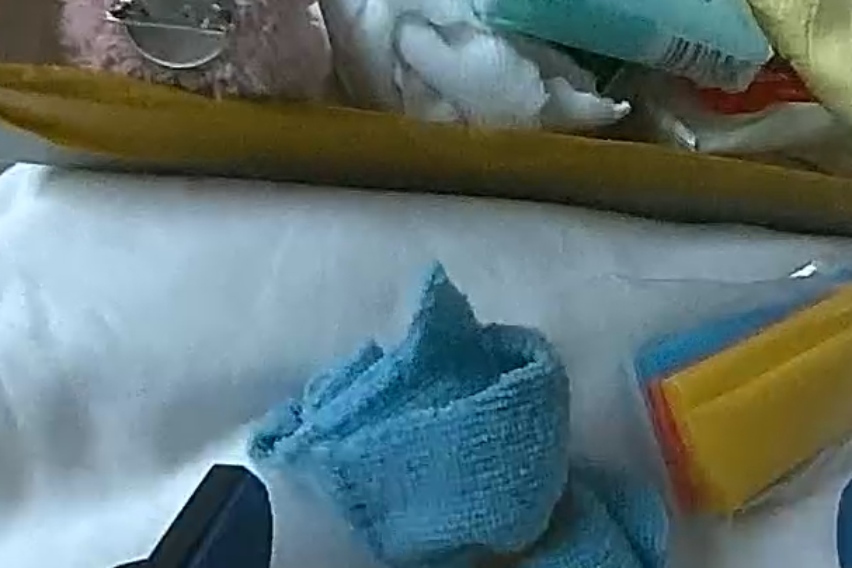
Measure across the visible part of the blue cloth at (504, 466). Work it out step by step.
Actual size ≈ 3.7 cm
Opposite edges: (419, 566), (568, 393)
Apparent size = sqrt((568 - 419)^2 + (566 - 393)^2) = 228 px
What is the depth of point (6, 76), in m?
0.137
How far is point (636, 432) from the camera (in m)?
0.175
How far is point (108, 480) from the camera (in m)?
0.129
